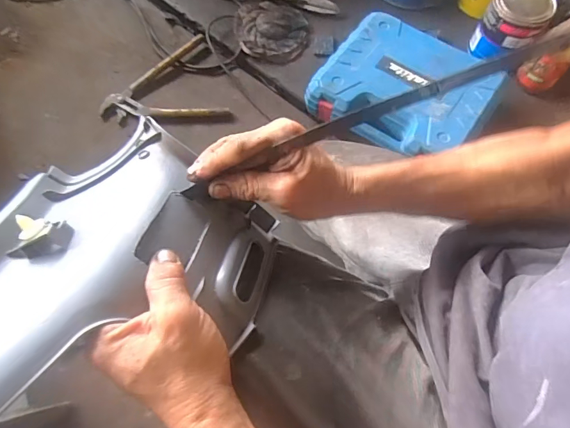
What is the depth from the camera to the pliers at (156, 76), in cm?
80.2
